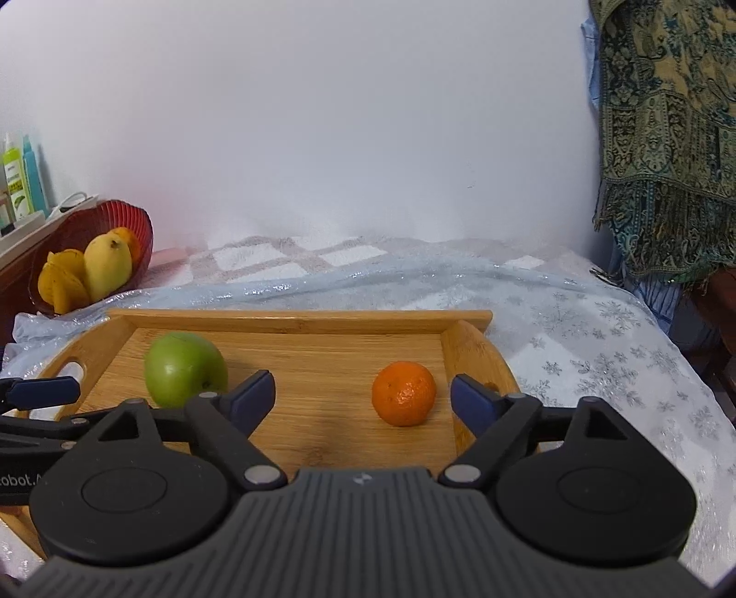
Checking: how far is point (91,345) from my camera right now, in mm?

248 mm

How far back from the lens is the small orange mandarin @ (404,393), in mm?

190 mm

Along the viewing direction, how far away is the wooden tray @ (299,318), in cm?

28 cm

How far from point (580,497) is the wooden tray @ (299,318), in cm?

26 cm

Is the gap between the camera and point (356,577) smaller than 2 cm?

nope

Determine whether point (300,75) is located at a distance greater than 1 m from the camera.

nope

